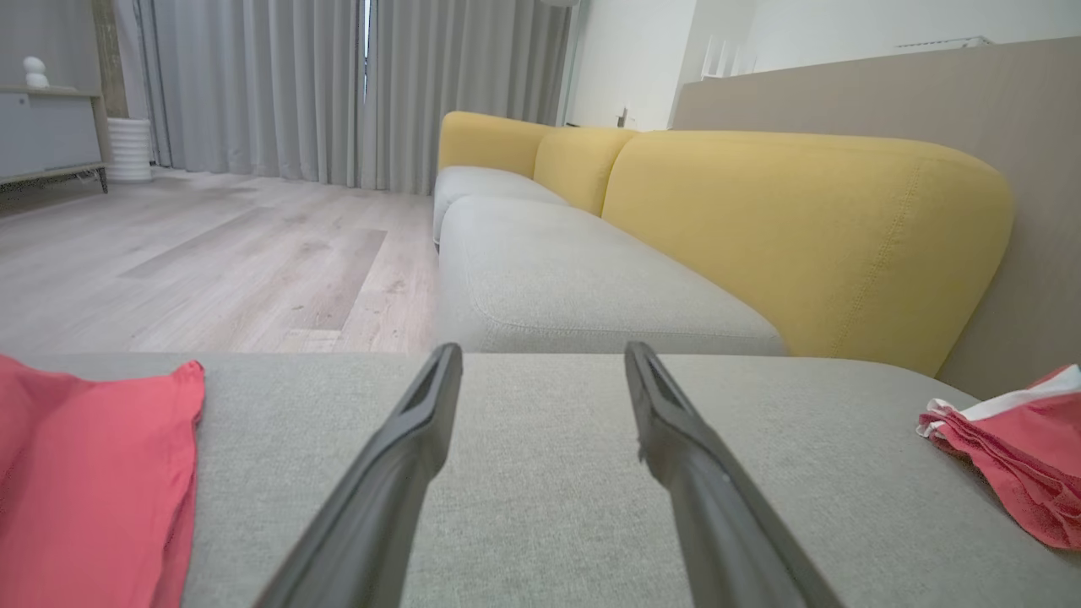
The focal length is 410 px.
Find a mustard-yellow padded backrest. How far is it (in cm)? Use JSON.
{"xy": [846, 229], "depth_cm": 66.7}
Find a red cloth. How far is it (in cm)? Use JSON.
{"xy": [95, 436], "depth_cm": 22.3}
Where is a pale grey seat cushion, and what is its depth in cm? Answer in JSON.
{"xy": [557, 285], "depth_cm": 66.2}
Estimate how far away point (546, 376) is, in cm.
36.9
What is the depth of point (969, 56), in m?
0.750
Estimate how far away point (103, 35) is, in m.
2.017
